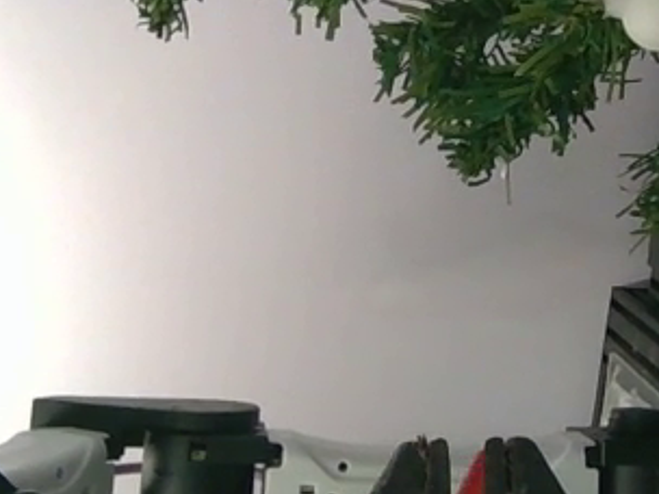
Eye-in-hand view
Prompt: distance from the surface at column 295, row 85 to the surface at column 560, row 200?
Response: 279 mm.

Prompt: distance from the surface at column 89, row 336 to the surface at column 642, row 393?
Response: 514 mm.

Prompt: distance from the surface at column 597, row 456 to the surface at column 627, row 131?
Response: 408 mm.

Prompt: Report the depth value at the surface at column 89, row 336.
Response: 829 mm.

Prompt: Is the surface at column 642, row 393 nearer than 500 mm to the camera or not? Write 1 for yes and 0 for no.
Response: 0

